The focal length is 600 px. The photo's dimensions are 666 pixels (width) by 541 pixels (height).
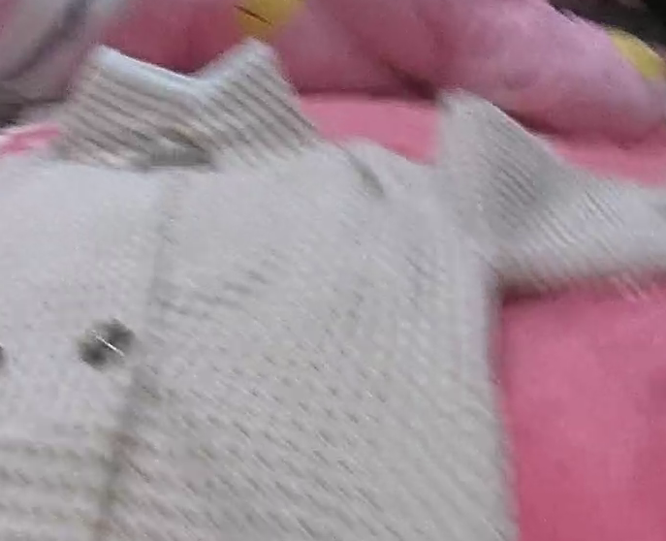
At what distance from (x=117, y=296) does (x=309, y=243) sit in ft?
0.412

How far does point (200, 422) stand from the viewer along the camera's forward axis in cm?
26.0

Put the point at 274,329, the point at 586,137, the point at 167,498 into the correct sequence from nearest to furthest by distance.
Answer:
the point at 167,498, the point at 274,329, the point at 586,137

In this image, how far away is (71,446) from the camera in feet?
0.792

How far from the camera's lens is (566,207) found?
45.0 cm

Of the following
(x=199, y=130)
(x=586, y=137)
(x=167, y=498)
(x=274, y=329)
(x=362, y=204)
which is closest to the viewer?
(x=167, y=498)

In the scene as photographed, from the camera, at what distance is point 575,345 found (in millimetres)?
341

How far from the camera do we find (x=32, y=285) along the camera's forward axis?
0.331 meters

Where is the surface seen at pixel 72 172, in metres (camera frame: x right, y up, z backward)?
(-0.229, 0.097, -0.501)

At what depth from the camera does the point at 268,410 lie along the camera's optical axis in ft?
0.870

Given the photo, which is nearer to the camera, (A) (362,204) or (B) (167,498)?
(B) (167,498)

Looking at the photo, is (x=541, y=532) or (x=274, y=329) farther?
(x=274, y=329)

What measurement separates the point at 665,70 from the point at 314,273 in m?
0.675

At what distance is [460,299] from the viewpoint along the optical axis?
329 mm

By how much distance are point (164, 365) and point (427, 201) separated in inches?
8.50

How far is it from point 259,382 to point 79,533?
11.1 centimetres

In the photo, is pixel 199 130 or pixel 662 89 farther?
pixel 662 89

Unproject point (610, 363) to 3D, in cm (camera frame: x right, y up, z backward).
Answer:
(16.5, -4.8, -32.7)

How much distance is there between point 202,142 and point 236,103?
0.148 ft

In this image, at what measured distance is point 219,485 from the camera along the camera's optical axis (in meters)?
0.231

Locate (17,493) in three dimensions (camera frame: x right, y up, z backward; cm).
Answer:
(-13.5, -8.9, -21.7)

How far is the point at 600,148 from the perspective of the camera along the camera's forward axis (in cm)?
64.0

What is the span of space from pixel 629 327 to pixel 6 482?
0.369m
